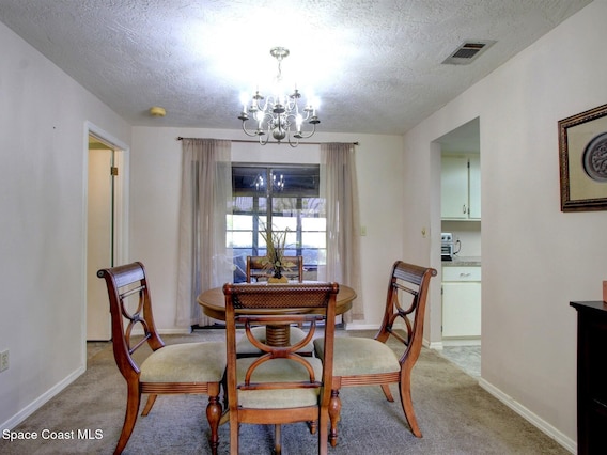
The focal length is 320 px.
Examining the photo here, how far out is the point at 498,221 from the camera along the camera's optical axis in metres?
2.40

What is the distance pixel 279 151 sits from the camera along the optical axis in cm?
395

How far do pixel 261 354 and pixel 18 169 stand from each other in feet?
6.29

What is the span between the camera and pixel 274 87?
2674 mm

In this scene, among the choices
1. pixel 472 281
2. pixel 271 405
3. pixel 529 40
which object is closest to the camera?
pixel 271 405

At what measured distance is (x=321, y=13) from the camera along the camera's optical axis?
1.77 metres

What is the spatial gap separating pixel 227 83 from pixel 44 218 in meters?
1.67

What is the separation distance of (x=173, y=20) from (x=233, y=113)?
1486 mm

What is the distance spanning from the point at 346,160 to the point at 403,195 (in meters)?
0.85

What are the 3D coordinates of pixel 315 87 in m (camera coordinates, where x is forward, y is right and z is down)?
(2.68, 0.10, -1.17)

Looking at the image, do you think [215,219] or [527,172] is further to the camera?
[215,219]

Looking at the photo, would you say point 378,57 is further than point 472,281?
No

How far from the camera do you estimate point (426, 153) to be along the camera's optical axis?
3.47 m

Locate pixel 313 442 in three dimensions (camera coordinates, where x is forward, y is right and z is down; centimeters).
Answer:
(180, 5, 121)

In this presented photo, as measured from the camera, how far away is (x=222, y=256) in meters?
3.80

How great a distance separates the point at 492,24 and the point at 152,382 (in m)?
2.71

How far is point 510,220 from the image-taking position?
228cm

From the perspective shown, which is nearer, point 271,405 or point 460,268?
point 271,405

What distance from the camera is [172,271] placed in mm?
3756

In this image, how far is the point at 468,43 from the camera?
2069 mm

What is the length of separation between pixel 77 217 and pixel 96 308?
51.2 inches

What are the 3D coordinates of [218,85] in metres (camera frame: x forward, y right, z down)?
(2.67, -0.71, -1.18)

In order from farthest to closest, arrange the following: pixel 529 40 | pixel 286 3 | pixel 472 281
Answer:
1. pixel 472 281
2. pixel 529 40
3. pixel 286 3
